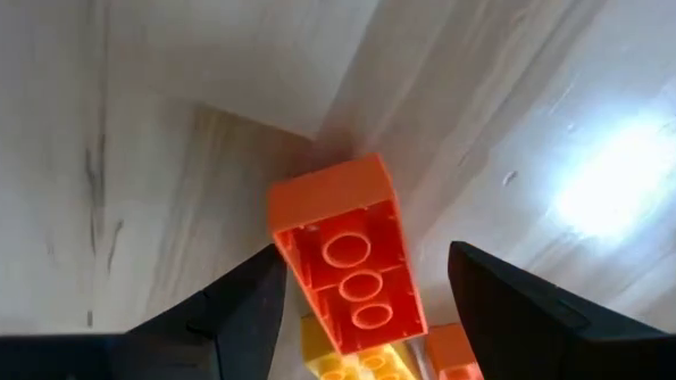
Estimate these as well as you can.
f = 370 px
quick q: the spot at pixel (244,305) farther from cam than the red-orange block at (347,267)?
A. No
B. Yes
A
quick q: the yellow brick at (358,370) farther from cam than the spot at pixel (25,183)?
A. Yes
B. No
A
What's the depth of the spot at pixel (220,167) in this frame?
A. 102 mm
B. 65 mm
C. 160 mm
A
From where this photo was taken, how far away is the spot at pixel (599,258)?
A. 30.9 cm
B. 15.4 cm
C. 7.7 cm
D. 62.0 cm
B
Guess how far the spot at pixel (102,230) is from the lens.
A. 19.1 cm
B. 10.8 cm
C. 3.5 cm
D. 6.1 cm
B
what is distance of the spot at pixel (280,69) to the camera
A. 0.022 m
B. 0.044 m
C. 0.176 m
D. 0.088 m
D
